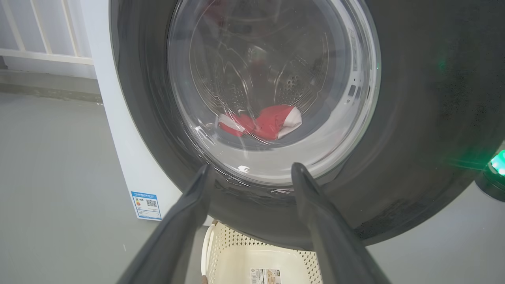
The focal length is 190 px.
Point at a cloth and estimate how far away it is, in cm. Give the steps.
Location: (279, 118)
Edges: (225, 130), (301, 118)
Size in the image = sqrt((301 - 225)^2 + (130 - 118)^2) = 77 px
Physical size ≈ 18.0 cm
Distance = focal length * physical size / size in the image = 190 * 18.0 / 77 = 44.4 cm
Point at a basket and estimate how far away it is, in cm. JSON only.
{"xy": [241, 260], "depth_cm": 54.0}
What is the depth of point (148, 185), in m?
0.497
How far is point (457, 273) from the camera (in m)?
0.584
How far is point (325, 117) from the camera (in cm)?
40.3
